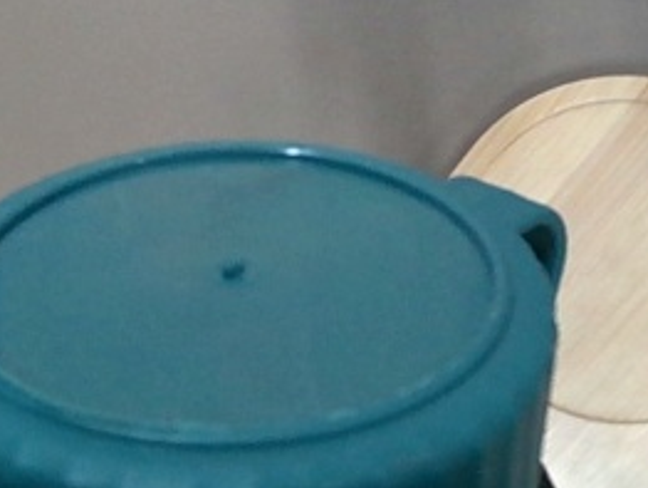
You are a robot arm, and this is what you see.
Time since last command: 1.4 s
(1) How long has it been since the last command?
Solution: 1.4 s
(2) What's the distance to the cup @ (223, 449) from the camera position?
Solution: ~3.5 in
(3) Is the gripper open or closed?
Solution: The gripper can't be seen in this photo, so there's no way to tell.
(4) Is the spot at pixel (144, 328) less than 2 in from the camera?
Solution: nope
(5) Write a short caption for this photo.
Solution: Upturned plastic container beside a round board
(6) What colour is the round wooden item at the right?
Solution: Light tan
